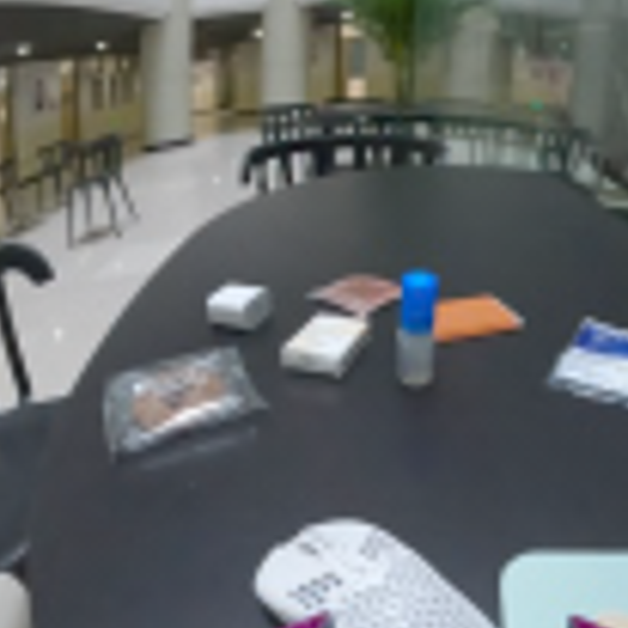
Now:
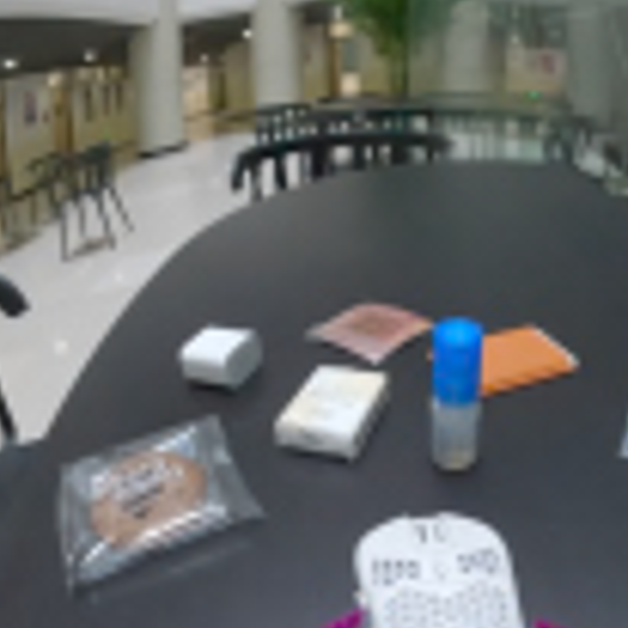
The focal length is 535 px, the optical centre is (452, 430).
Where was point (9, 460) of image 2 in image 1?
[24, 415]
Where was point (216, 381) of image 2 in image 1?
[235, 324]
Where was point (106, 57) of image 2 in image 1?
[118, 49]
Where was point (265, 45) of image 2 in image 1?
[275, 45]
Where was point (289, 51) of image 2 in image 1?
[298, 52]
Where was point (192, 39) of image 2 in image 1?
[203, 35]
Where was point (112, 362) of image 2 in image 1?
[145, 312]
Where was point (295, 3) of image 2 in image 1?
[307, 3]
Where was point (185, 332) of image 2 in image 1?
[211, 286]
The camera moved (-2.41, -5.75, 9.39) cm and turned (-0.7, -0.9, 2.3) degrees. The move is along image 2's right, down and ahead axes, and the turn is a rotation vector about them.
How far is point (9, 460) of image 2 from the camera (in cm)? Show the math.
Match in image 1: (24, 415)
Lens distortion: too large to triangulate
Depth by eye ≈ 70.0 cm
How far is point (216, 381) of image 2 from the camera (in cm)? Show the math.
Match in image 1: (235, 324)
Lens distortion: too large to triangulate
Depth by eye ≈ 35.2 cm
